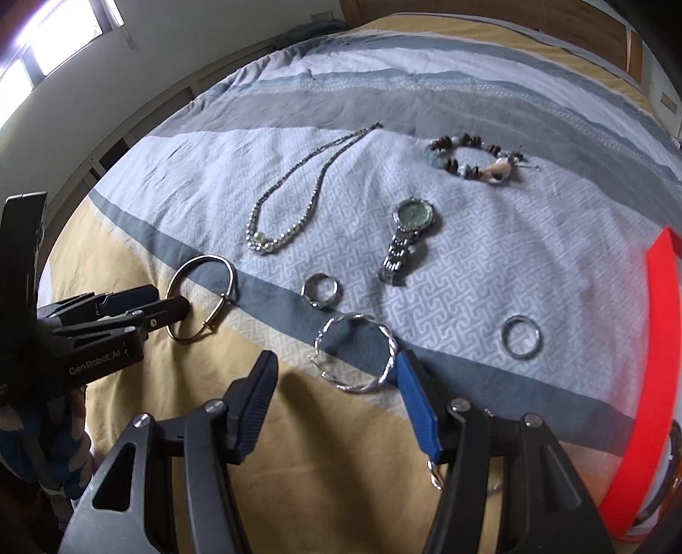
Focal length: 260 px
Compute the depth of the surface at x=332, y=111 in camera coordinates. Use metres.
0.273 metres.

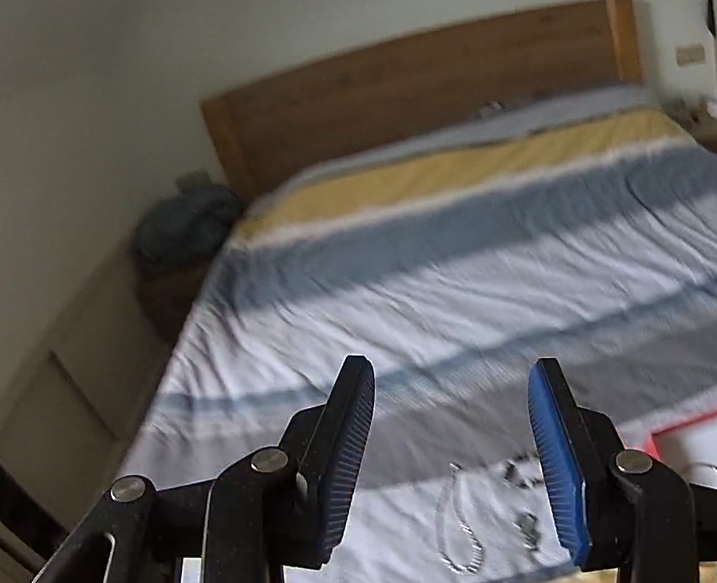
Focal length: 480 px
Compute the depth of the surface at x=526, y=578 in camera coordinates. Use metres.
0.496 metres.

